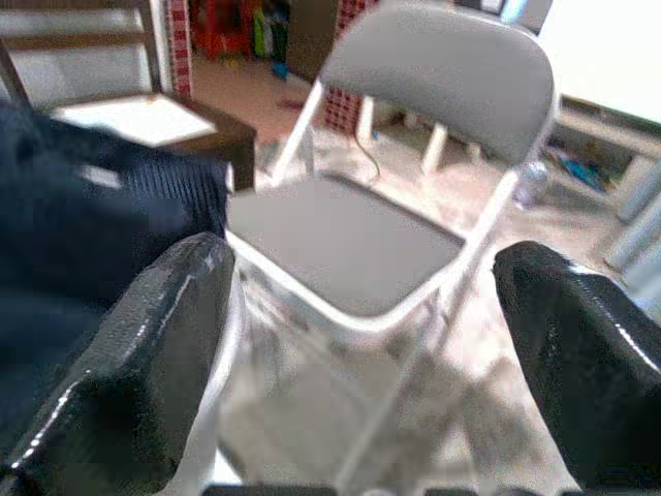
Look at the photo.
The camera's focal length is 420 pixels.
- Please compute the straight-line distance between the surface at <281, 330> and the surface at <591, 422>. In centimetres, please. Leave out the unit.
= 100.8
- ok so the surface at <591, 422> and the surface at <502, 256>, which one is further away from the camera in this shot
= surface at <502, 256>
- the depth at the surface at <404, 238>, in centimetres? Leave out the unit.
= 74.1
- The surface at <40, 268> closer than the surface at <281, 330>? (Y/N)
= Y.
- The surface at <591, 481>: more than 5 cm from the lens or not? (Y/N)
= Y.
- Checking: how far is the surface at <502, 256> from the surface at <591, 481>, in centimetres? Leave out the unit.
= 4.8
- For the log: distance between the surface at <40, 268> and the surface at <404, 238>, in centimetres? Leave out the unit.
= 59.8
